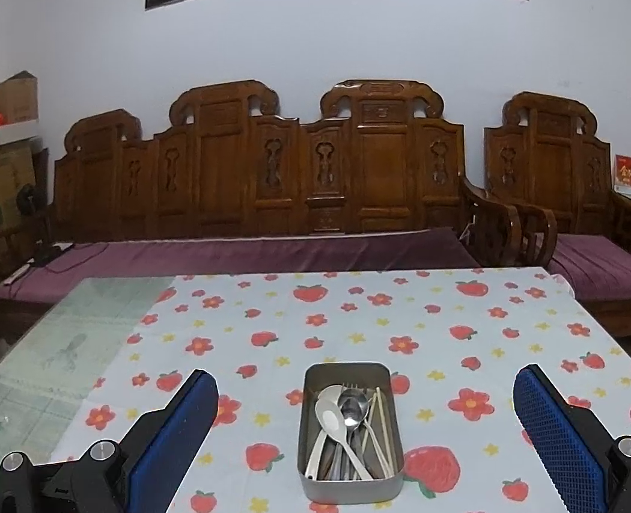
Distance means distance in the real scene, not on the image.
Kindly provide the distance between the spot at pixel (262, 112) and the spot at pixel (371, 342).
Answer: ~121.4 centimeters.
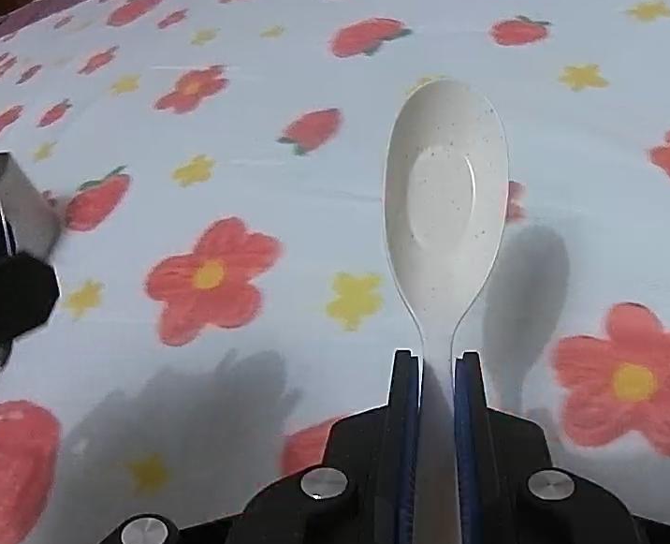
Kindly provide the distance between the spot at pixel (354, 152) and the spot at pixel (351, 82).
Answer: ~6.6 centimeters.
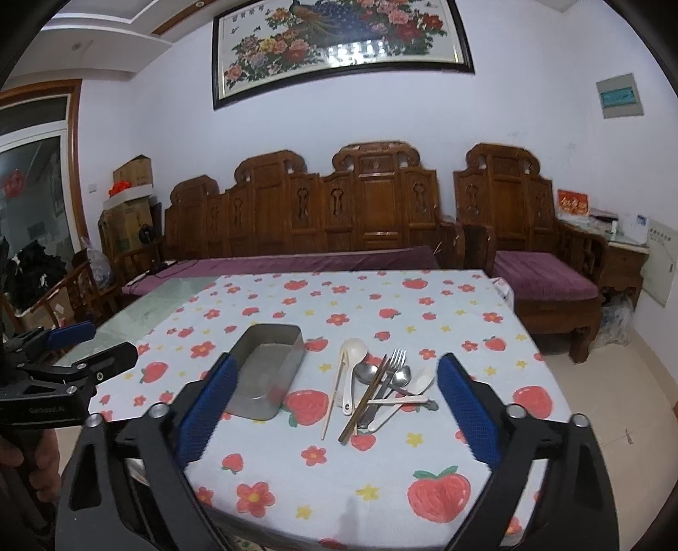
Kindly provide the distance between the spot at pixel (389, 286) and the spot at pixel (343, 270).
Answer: ~50.2 centimeters.
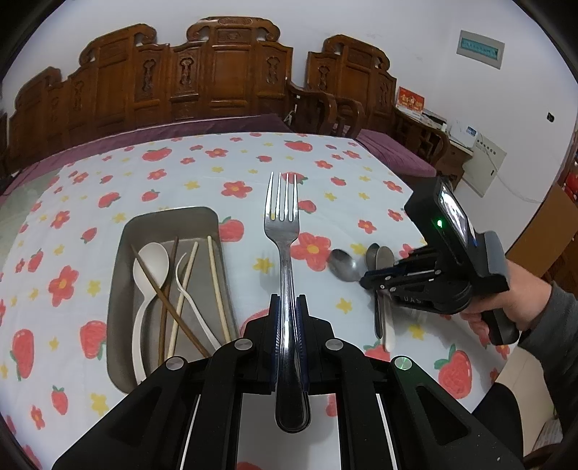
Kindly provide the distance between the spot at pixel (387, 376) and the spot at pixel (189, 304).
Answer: ~21.7 centimeters.
